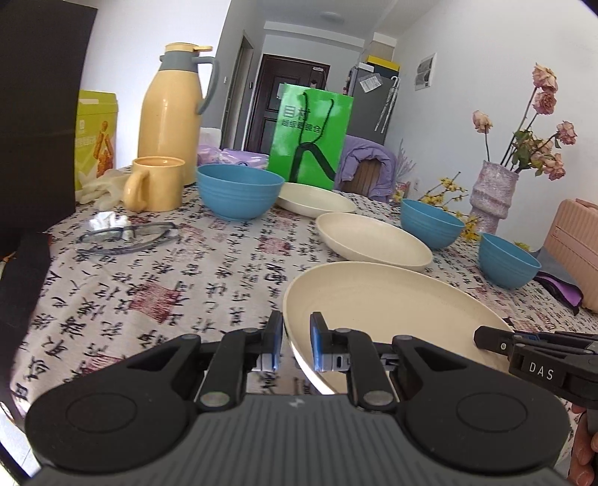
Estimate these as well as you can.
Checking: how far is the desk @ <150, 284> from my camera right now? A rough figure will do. 9 inches.
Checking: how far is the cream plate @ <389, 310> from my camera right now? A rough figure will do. 9 inches.
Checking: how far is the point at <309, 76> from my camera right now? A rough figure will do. 165 inches.
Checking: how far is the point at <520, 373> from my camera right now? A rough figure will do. 5 inches.
